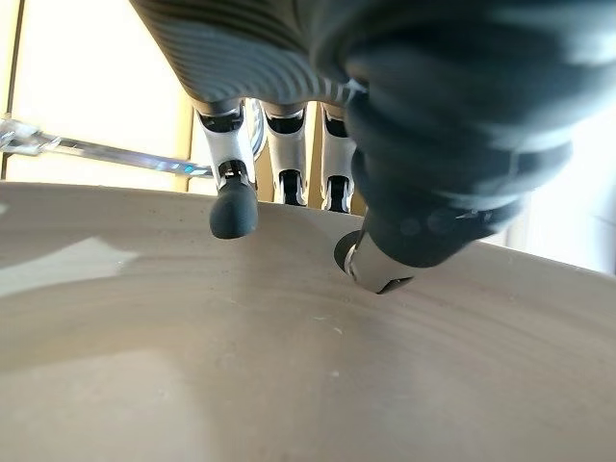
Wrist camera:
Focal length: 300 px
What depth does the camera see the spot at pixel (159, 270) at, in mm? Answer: 150 mm.
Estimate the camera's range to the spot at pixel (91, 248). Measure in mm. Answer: 147 mm.
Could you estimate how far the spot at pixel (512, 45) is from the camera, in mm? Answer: 54 mm.
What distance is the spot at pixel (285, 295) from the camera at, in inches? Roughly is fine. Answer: 6 in.
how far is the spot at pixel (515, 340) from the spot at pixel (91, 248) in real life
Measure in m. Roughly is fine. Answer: 0.21 m.
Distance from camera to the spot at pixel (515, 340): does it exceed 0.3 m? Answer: No.
